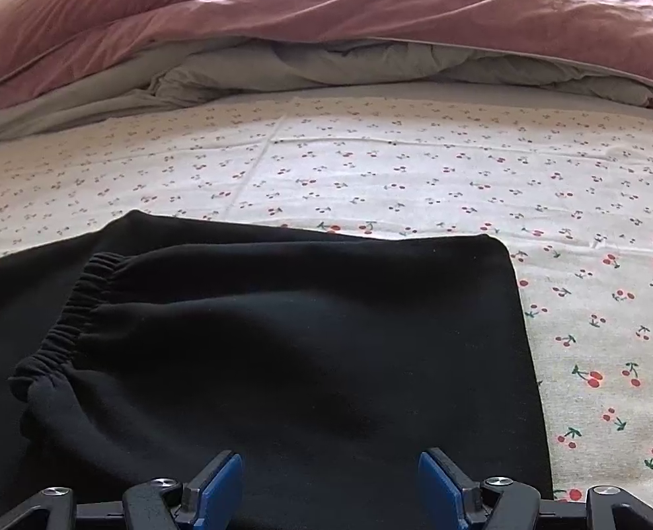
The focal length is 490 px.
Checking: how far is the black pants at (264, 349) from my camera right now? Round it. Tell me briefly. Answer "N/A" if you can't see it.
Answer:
Somewhere near 0.24 m.
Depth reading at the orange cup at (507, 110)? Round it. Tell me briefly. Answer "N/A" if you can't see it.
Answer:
N/A
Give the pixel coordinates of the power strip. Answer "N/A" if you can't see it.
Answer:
N/A
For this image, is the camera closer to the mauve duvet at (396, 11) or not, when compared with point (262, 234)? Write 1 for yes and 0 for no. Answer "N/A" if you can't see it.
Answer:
0
